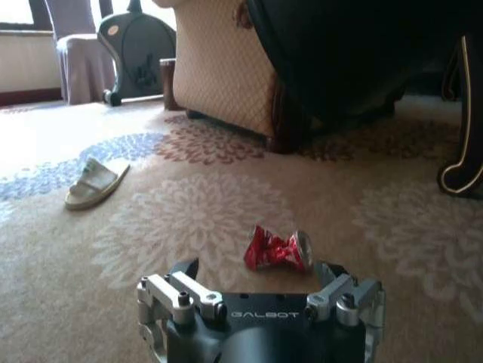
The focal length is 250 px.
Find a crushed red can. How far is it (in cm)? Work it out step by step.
Position in the image: (267, 249)
Endpoints: (248, 247), (311, 249)
Span in the image = sqrt((311 - 248)^2 + (249 - 247)^2) = 63 px
True span ≈ 10.8 cm
Depth = focal length * true span / span in the image = 250 * 10.8 / 63 = 42.9 cm
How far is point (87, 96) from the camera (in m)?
2.152
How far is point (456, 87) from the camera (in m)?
1.592
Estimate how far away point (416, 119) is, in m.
1.230
